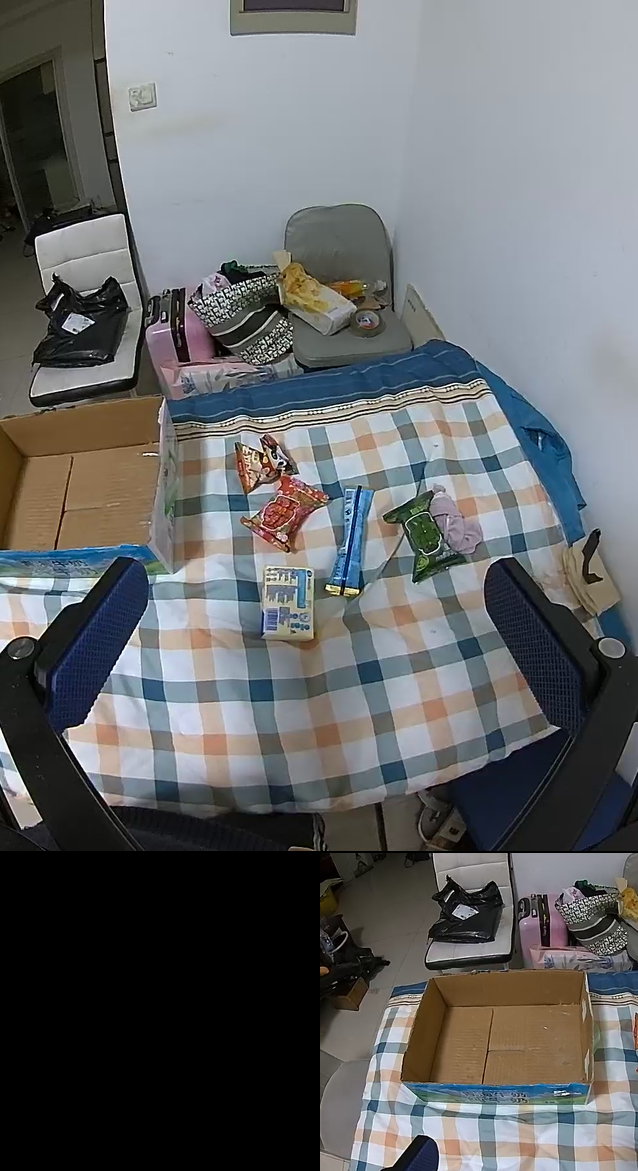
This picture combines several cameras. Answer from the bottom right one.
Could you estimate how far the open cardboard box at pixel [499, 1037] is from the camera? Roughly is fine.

About 0.6 meters.

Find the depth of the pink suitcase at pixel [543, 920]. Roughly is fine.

About 1.3 meters.

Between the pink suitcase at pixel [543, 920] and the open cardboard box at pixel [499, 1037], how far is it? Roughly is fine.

About 0.8 meters.

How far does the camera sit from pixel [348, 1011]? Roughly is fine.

About 2.0 meters.

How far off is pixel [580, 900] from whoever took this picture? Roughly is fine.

About 1.1 meters.

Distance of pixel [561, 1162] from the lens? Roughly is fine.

About 0.4 meters.

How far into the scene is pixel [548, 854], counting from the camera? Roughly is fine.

About 1.2 meters.

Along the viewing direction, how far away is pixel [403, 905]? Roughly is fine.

About 2.8 meters.

